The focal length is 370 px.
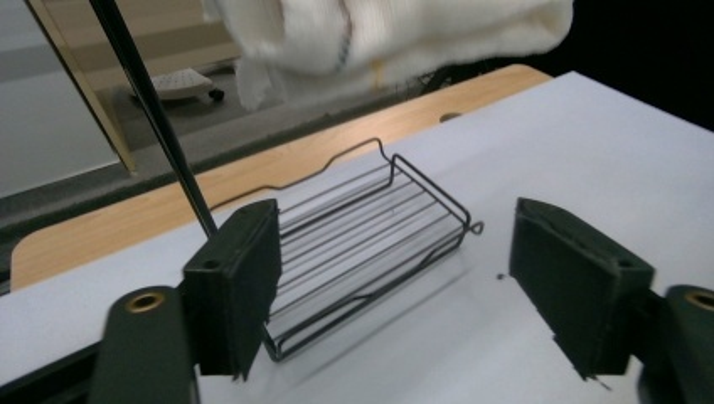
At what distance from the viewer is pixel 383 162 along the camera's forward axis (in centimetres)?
44.3

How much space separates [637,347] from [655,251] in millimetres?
369

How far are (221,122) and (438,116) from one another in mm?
1274

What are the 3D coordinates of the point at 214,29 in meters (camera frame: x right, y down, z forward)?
(-0.486, -0.587, 1.234)

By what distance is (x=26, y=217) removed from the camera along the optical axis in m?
1.159

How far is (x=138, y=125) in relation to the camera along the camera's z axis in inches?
61.50

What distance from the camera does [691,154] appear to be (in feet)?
1.518

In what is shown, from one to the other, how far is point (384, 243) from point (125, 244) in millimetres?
265

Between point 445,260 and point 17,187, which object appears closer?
point 445,260

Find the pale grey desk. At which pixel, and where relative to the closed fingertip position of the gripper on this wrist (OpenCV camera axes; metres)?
(590, 133), offset (0.307, -0.100, 0.380)

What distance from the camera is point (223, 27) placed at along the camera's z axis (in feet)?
4.083

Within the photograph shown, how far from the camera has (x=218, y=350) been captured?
0.225 feet

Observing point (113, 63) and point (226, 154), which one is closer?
point (113, 63)

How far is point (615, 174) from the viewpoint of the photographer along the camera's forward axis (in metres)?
0.435

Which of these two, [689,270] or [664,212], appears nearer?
[689,270]

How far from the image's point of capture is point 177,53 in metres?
1.211

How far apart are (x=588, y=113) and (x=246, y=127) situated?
132.4cm

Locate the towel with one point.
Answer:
[379, 39]

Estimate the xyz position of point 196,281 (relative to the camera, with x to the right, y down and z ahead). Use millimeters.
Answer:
(-29, 14, 66)
